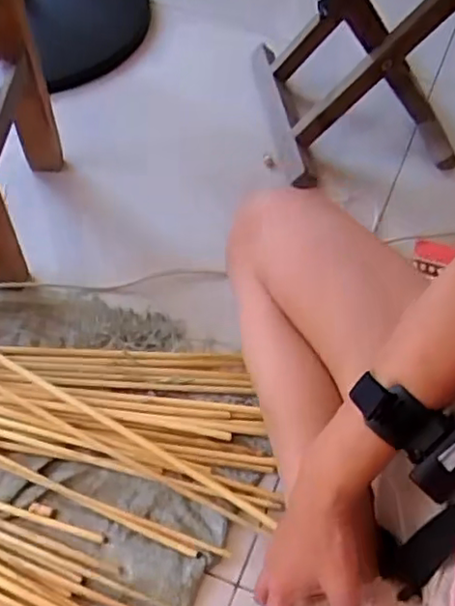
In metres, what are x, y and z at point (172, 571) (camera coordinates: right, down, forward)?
(-0.050, 0.242, 0.547)

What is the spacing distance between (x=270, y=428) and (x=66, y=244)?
43.6 cm

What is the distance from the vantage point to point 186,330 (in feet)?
2.329

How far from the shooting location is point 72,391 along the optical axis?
25.54 inches

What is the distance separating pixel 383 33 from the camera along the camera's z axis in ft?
2.716

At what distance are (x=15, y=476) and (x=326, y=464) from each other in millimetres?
312

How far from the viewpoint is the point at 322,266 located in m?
0.563

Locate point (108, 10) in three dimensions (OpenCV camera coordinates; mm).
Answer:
(-200, -490, 1145)

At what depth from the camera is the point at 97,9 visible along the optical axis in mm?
1142

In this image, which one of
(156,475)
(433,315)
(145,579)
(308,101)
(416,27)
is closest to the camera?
(433,315)

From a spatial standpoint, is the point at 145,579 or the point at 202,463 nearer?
the point at 145,579

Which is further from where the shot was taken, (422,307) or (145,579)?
(145,579)

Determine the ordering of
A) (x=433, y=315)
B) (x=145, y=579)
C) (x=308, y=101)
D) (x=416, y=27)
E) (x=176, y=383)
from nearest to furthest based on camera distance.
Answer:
(x=433, y=315)
(x=145, y=579)
(x=176, y=383)
(x=416, y=27)
(x=308, y=101)

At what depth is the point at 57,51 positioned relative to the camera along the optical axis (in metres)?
1.139

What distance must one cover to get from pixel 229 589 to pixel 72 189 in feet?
1.853

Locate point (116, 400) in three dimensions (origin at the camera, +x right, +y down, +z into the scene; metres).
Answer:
(-0.114, 0.102, 0.646)

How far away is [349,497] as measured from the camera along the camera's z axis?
43.0 centimetres

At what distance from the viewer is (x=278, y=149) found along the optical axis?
2.926 feet

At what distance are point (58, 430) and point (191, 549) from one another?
0.177 meters

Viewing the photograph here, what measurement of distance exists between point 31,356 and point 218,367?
197 mm

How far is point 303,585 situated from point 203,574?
14.3 cm

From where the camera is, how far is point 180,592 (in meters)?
0.537

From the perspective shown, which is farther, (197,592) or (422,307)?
(197,592)
